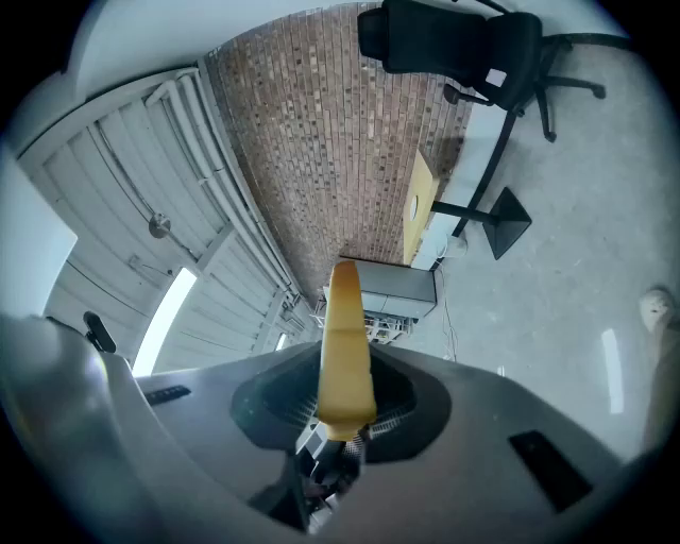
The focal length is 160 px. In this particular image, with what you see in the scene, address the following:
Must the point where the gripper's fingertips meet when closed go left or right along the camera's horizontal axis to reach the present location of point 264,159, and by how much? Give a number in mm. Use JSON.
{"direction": "left", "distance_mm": 831}

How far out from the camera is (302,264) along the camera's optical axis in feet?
10.103

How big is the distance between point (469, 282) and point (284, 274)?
294.4 cm

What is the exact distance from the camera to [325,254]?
264.8 centimetres

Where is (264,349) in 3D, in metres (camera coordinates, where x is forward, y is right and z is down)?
(3.094, -1.683, 1.742)

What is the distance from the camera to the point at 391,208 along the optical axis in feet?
5.442

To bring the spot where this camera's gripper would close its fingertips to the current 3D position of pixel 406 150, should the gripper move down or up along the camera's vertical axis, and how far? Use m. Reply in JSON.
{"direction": "up", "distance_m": 1.062}

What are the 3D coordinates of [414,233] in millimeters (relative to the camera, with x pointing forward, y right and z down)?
(880, 430, -210)

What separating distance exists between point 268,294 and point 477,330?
3598mm

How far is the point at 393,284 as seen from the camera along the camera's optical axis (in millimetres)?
2179

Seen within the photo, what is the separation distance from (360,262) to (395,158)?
1.515 m

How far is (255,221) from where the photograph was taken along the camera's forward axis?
81.88 inches

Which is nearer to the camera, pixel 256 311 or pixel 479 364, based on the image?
pixel 479 364

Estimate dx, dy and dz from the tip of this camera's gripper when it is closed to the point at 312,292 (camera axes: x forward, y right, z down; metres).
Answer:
(4.087, -0.748, 0.573)

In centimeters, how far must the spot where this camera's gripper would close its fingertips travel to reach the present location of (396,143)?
155.9

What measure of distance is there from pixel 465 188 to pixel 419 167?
29.91 inches

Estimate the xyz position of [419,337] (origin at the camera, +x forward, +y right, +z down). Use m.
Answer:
(2.365, 1.271, 1.117)

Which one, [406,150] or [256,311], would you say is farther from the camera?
[256,311]

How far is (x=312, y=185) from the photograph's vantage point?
1626 millimetres

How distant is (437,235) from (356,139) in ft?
4.506

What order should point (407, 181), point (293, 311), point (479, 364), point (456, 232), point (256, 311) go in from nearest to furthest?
point (479, 364)
point (407, 181)
point (456, 232)
point (256, 311)
point (293, 311)

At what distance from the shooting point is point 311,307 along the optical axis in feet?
17.133

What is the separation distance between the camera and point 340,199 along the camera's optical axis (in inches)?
67.25

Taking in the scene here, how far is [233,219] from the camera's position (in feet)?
5.457

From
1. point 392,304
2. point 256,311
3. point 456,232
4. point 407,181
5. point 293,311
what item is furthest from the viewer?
point 293,311

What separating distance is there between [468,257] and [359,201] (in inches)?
50.82

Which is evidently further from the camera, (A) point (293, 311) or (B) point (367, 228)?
(A) point (293, 311)
